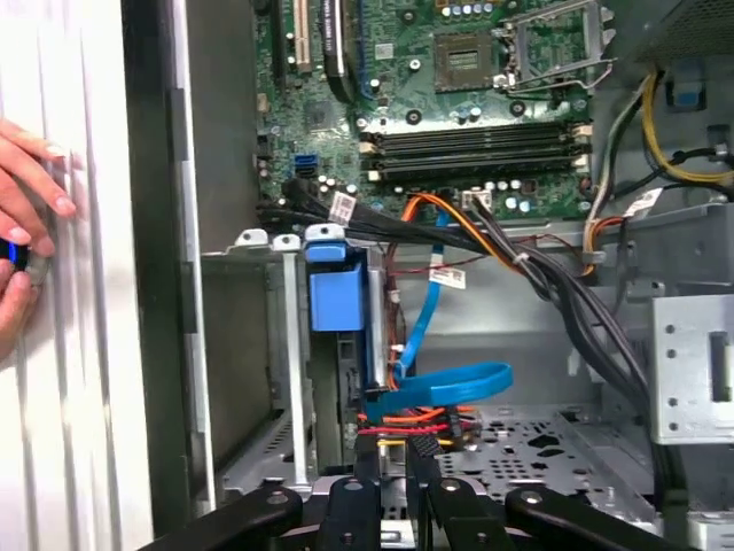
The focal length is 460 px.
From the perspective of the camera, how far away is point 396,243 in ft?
0.963

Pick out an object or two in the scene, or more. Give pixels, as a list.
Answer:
- flat cable (454, 383)

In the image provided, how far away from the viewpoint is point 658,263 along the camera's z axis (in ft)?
0.806

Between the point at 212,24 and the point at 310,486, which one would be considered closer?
the point at 310,486

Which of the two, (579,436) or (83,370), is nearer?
(579,436)

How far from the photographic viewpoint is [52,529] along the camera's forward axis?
40.2 cm

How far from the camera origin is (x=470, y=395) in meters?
0.179

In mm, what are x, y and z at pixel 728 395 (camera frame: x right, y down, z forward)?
(149, 47, 183)

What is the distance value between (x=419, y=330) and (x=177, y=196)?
6.47 inches

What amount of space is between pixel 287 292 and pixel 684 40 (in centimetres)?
27.3

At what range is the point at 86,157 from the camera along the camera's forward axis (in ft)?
1.279

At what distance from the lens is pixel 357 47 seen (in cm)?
31.4

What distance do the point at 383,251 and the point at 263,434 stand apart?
0.480ft

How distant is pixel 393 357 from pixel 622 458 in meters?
0.144

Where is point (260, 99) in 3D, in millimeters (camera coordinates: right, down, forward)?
(-80, -140, 350)

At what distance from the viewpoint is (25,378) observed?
1.319 feet

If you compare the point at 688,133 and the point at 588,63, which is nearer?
the point at 588,63

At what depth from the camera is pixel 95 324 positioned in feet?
1.287
